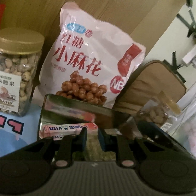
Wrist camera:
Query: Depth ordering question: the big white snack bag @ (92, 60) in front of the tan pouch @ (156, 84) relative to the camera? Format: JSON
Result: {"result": true}
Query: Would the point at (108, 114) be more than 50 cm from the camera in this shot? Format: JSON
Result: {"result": false}
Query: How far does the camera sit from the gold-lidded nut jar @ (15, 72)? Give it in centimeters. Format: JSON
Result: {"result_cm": 12.9}
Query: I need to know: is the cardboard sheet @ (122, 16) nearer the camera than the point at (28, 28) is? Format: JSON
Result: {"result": false}
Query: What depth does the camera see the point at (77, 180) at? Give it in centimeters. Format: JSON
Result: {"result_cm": 4.4}
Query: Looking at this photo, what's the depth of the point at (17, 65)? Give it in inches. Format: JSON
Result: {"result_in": 5.1}
